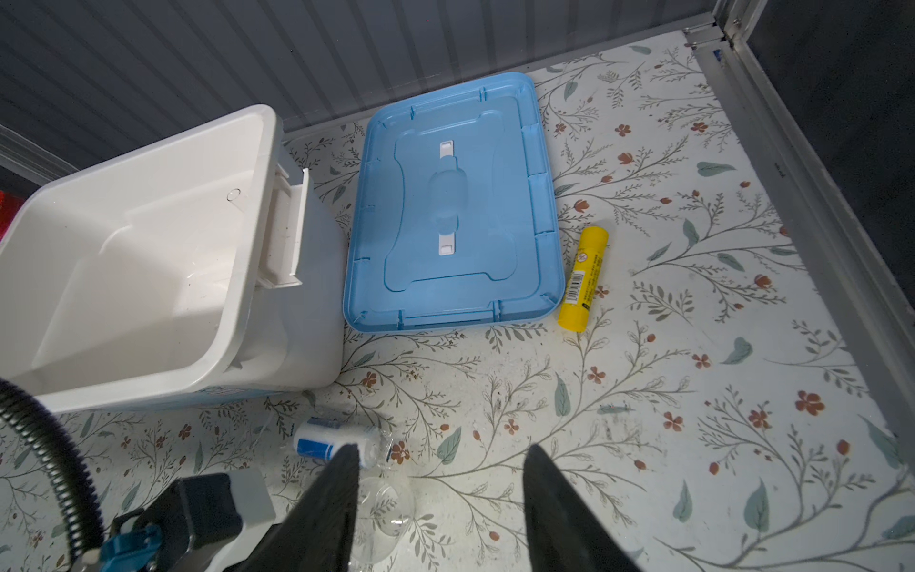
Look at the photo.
For the blue lid, the width is 25.0 cm.
Straight-line distance, the white bin located at <173, 259> to the blue lid located at <455, 255>: 41.1 cm.
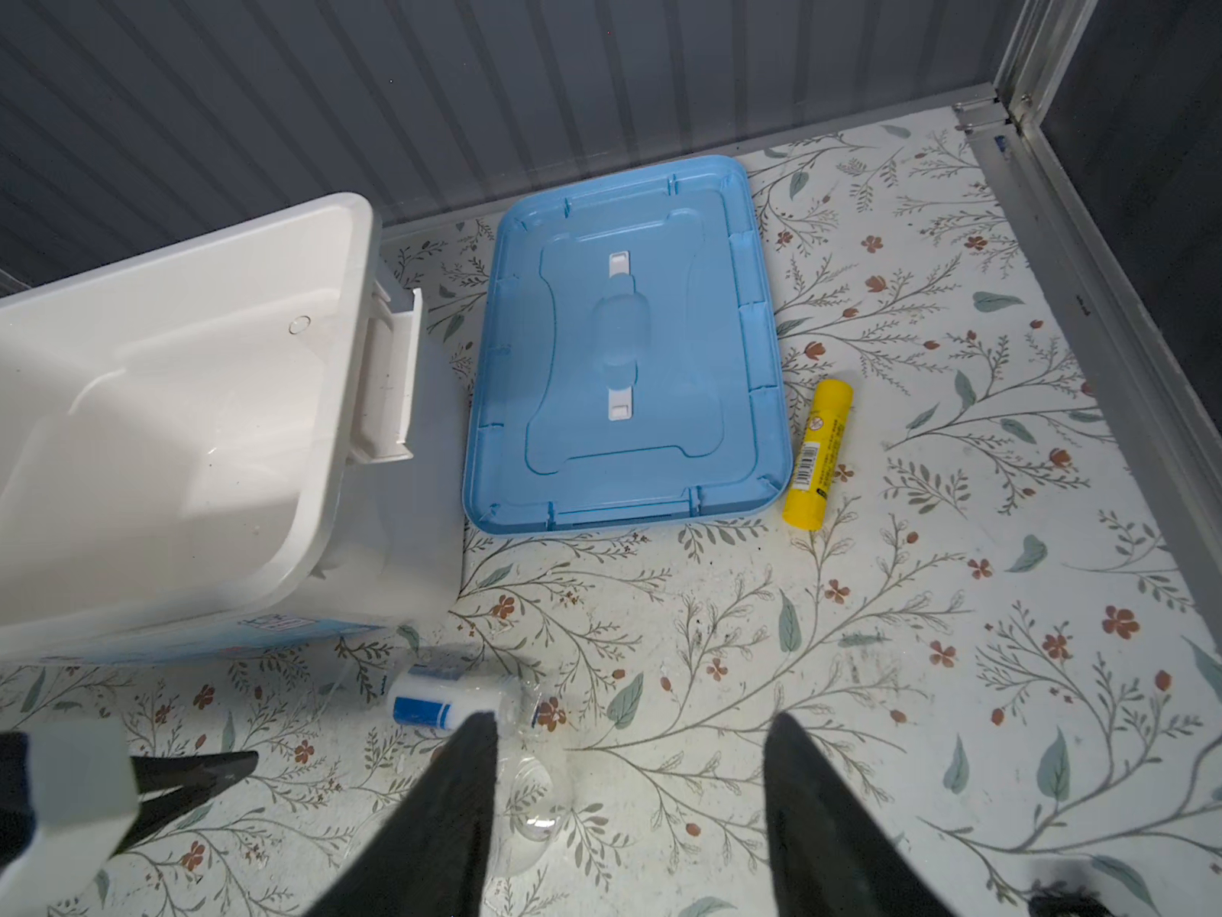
Straight-line distance, the yellow glue stick located at <806, 494> to the white bin located at <195, 418>: 52.2 cm.
